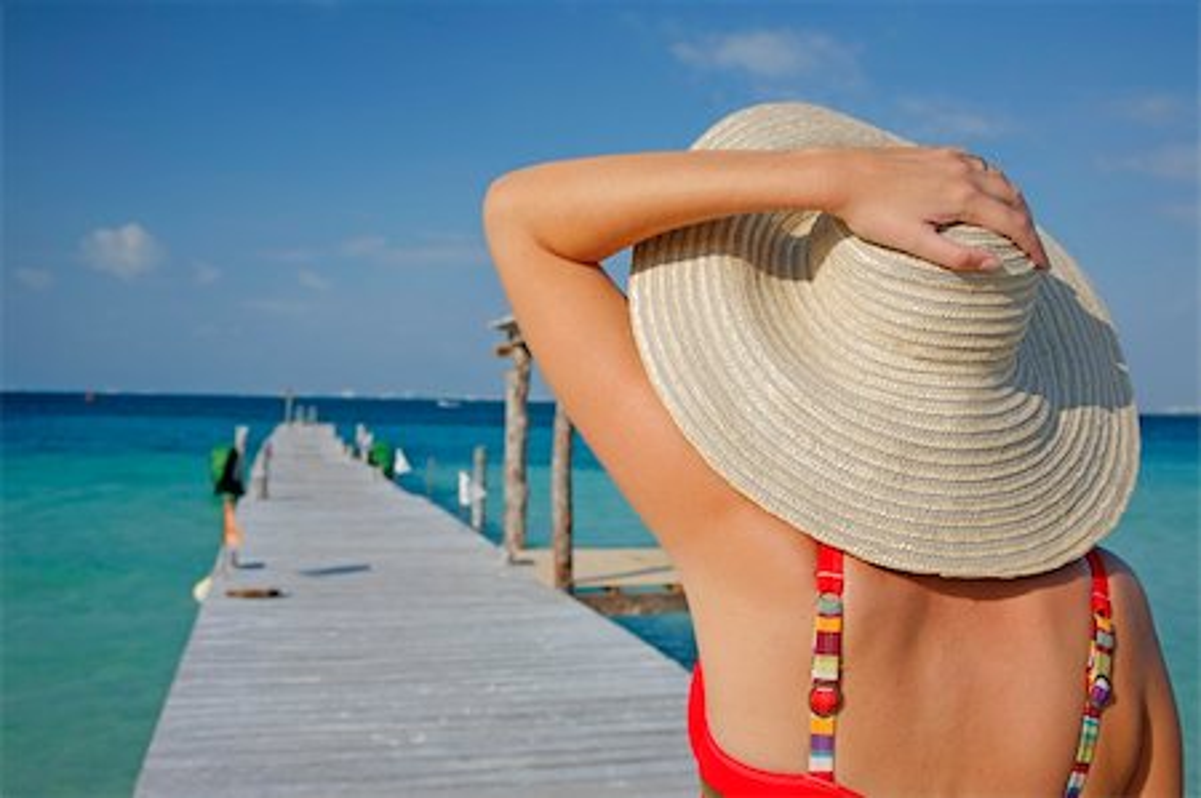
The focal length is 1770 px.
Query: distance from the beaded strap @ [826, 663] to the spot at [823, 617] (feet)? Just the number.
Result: 0.1
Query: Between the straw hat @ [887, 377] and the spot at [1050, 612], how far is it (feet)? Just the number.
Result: 0.8
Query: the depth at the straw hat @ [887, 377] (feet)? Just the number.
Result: 4.7
